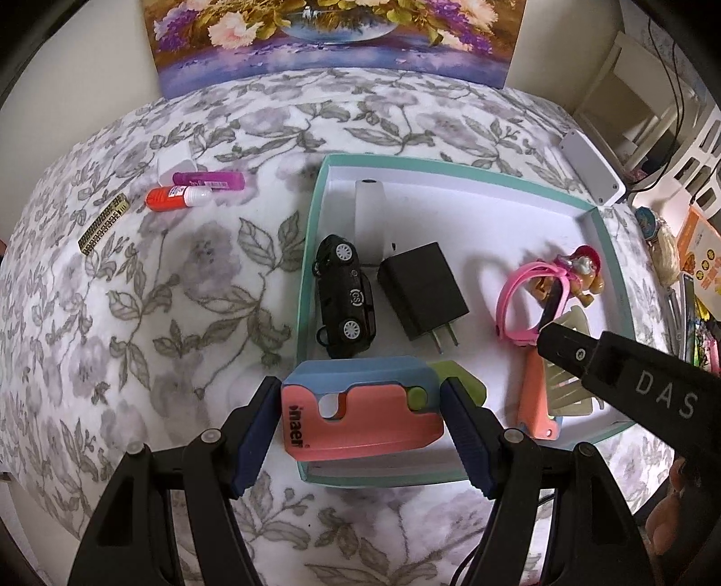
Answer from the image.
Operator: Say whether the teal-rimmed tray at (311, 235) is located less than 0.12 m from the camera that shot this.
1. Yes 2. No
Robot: 2
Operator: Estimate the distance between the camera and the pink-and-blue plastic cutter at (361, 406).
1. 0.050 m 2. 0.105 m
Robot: 2
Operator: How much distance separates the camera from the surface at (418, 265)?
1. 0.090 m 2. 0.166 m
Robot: 2
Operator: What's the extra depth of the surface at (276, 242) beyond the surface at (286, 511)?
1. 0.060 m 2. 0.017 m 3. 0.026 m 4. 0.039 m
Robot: 1
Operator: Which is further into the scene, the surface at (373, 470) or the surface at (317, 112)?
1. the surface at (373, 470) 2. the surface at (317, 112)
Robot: 2
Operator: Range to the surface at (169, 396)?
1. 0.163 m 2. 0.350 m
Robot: 1
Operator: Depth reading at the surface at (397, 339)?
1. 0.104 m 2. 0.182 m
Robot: 2
